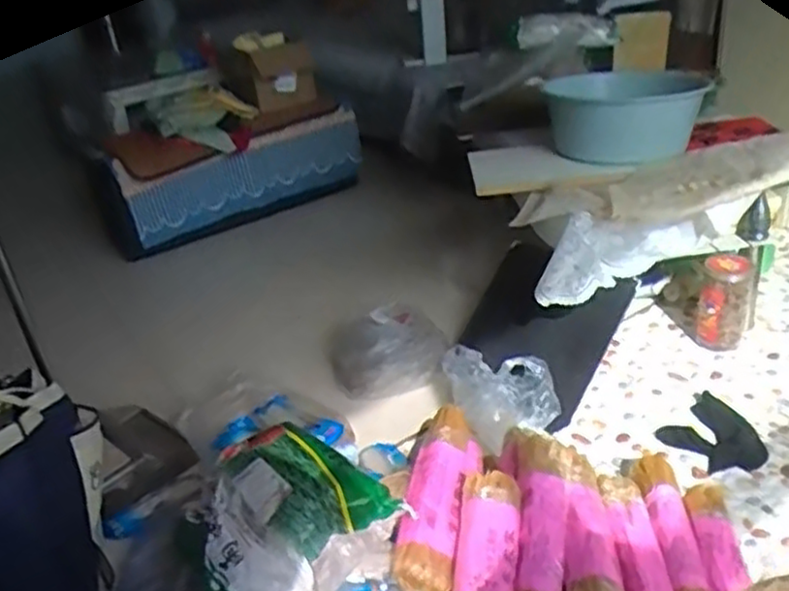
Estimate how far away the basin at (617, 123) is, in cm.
164.6
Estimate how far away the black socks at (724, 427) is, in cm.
139.8
